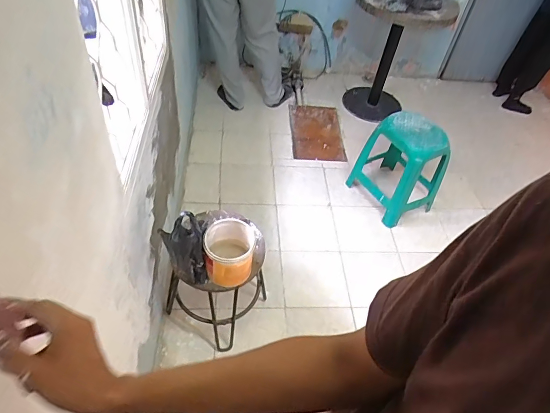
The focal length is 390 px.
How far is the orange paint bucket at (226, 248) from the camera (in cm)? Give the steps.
Edges: (229, 217), (229, 287)
Real size ≈ 22.1 cm
Size in pixels = 287 - 217 = 70 px
Depth = focal length * real size / size in pixels = 390 * 22.1 / 70 = 123.1 cm
